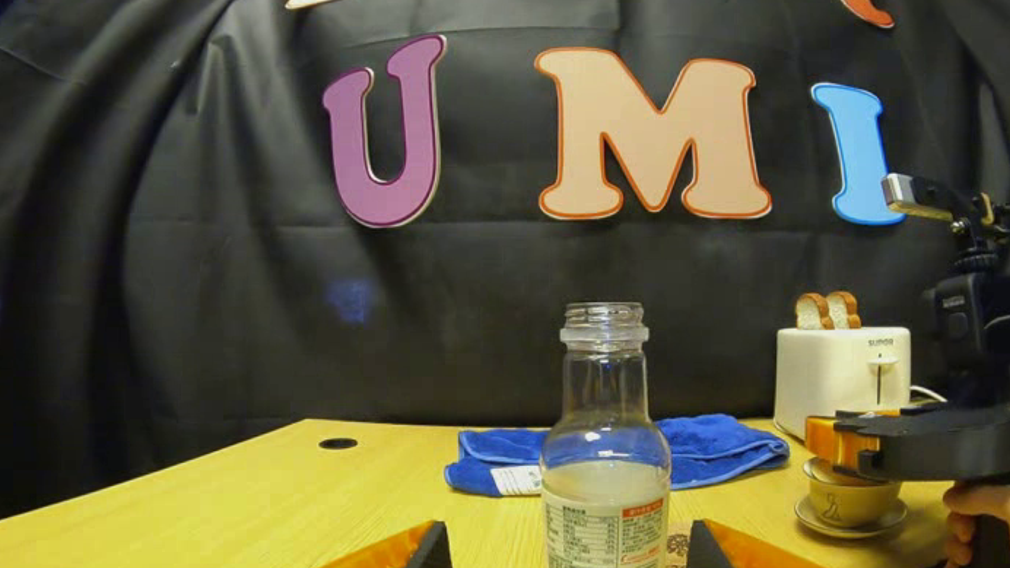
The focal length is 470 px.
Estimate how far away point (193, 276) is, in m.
0.591
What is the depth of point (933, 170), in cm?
60.5
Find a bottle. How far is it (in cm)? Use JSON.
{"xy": [603, 451], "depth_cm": 18.2}
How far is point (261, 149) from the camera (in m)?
0.590
